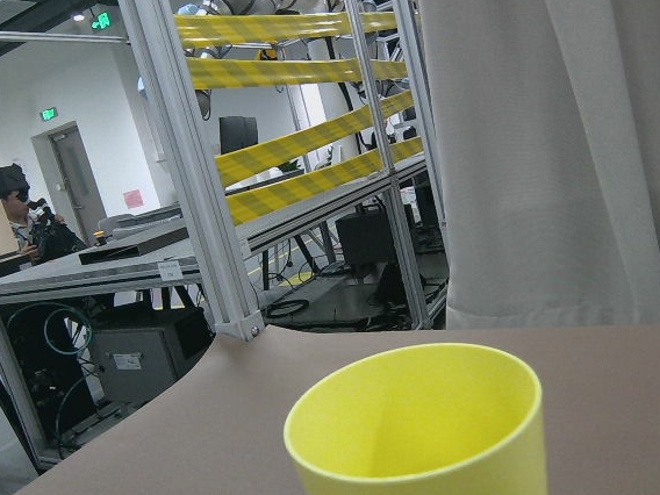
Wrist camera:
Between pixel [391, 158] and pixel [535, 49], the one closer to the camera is pixel [535, 49].
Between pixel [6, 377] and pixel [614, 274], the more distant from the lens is pixel [6, 377].
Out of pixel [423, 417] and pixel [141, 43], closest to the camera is pixel [423, 417].
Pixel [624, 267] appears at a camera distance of 813 millimetres.
